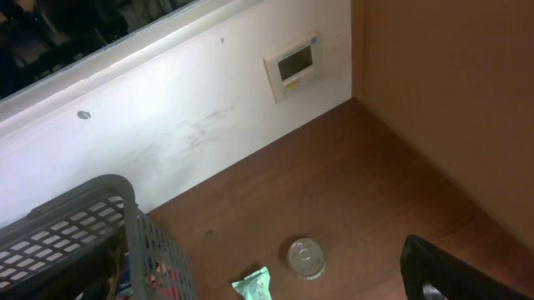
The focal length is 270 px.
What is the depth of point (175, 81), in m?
0.495
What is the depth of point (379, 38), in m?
0.555
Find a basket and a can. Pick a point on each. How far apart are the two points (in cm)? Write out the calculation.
Basket: pixel (69, 225), depth ~ 47.4 cm
Can: pixel (306, 262), depth ~ 52.9 cm
Offset in the image plane ~ 43.6 cm
Depth offset = 52.9 - 47.4 = 5.5 cm
Straight-line distance = sqrt(offset in the image plane**2 + depth offset**2) = sqrt(43.6**2 + 5.5**2) = 43.9 cm
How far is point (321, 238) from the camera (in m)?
0.578
